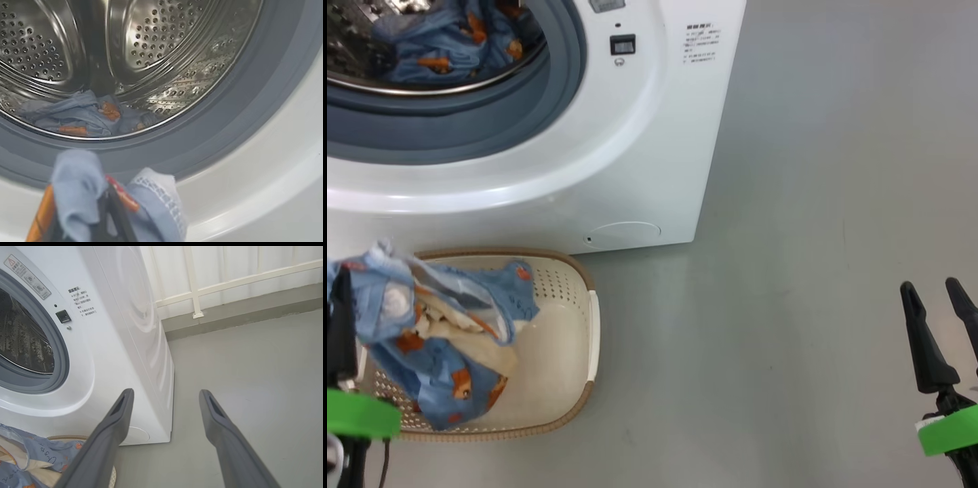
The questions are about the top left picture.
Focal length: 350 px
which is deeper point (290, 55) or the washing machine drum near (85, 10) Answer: Probably the washing machine drum near (85, 10).
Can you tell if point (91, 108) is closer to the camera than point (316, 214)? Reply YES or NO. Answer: NO
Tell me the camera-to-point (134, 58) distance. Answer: About 61.7 cm from the camera.
